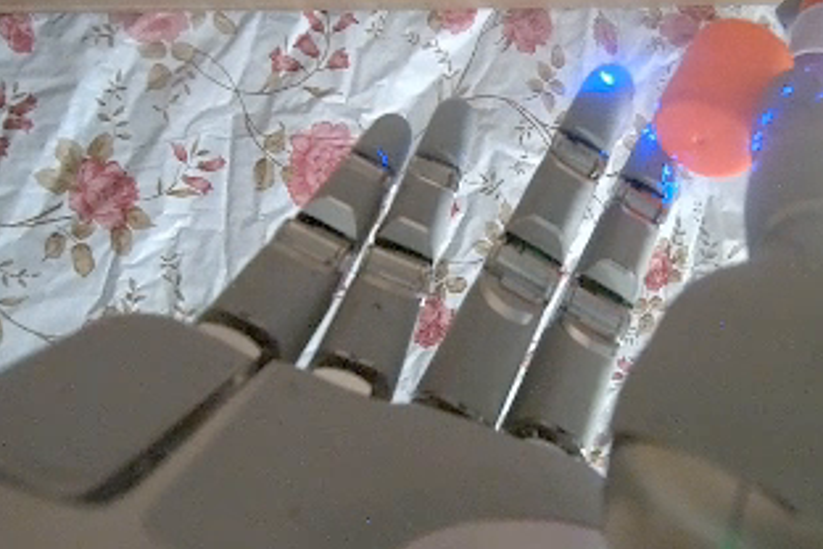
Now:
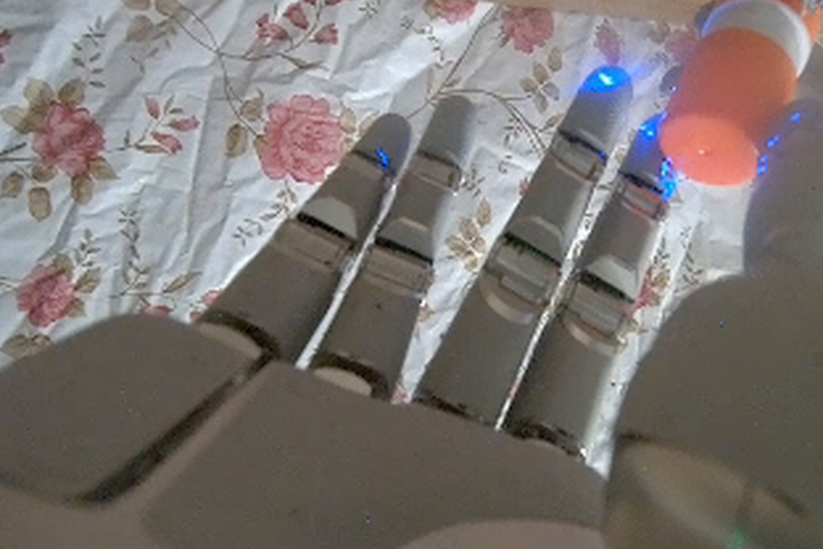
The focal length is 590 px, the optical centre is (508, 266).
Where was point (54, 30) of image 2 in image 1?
[77, 89]
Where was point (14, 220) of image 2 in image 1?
[59, 279]
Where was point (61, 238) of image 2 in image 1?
[108, 291]
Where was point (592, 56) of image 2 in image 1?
[592, 49]
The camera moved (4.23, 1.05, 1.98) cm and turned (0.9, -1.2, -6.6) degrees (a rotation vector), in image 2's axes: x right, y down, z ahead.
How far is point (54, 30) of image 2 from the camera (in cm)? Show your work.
Match in image 1: (77, 89)
Lens distortion: small, but non-square pixels can throw off triangulation
Estimated depth ~ 50.4 cm
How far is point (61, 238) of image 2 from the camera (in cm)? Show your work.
Match in image 1: (108, 291)
Lens distortion: small
With the camera's turn undone = (108, 291) rotated by (-0.9, 1.2, 6.6) degrees = (125, 255)
Disparity in x = 125 - 61 = 64 px
Pixels from centre = 125 - 508 = -383 px
Depth = (focal length * move right - pixels from centre * move ahead) / disparity = (590 * 4.23 - (-383) * 1.98) / 64 = (2495.7 - (-758.34)) / 64 = 3254.04 / 64 = 50.8 cm
